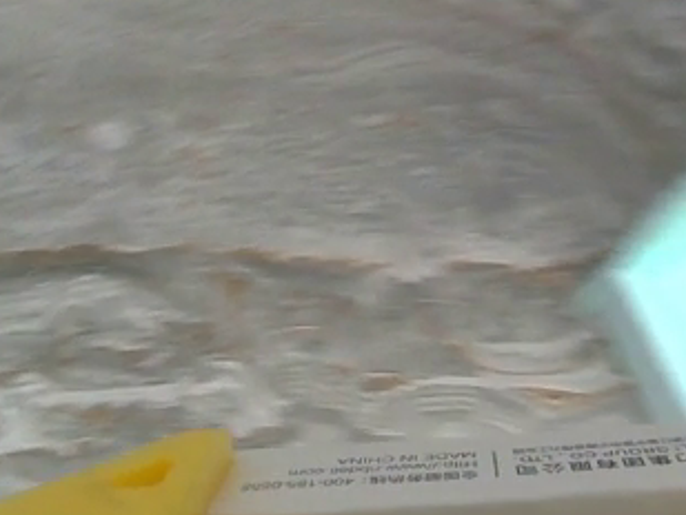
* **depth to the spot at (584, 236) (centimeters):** 28
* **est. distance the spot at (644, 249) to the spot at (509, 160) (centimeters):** 5
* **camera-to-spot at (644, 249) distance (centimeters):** 27
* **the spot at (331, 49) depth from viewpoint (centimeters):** 29
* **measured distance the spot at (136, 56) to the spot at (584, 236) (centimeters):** 16
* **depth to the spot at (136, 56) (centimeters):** 29
